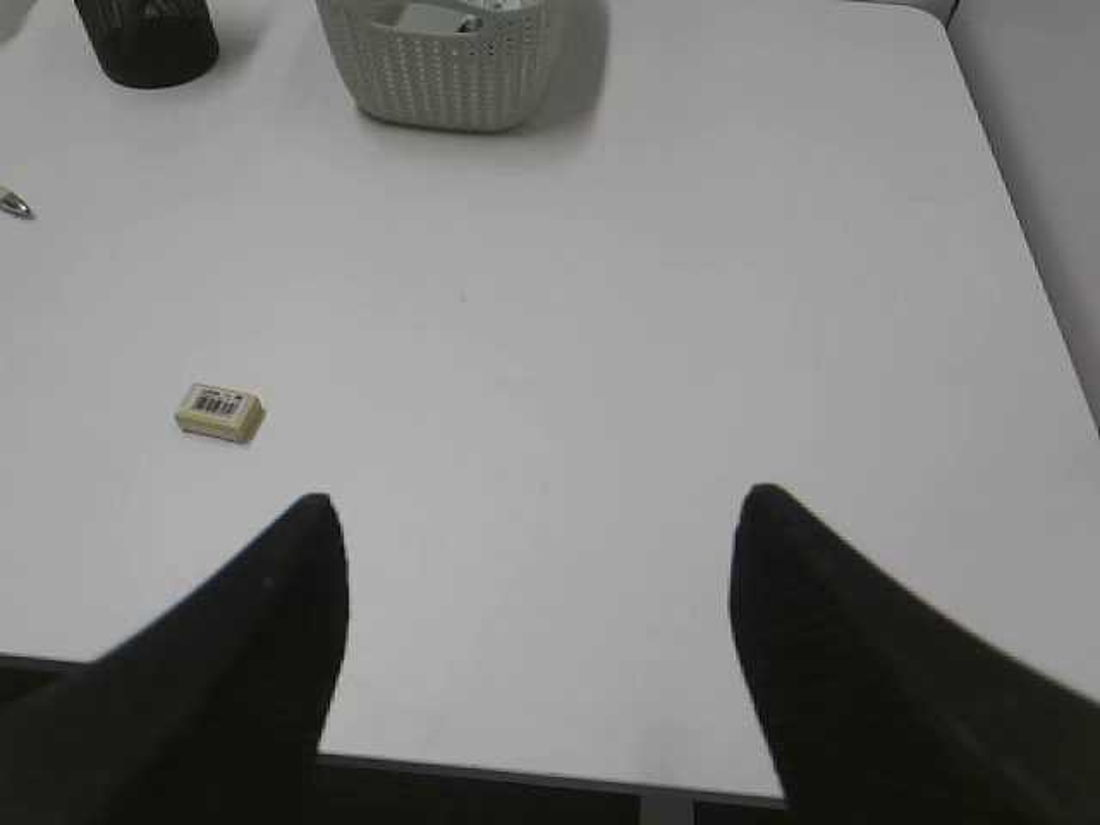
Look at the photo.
The eraser @ (219, 411) width?
1. 2.4 cm
2. 4.4 cm
1
How far does the eraser @ (219, 411) lie from the point of view of this shot?
1. 39.0 cm
2. 9.7 cm
3. 19.5 cm
4. 4.9 cm
1
Please report the distance between the lens and the pen holder @ (150, 38).
1. 94.7 cm
2. 166.6 cm
3. 53.9 cm
3
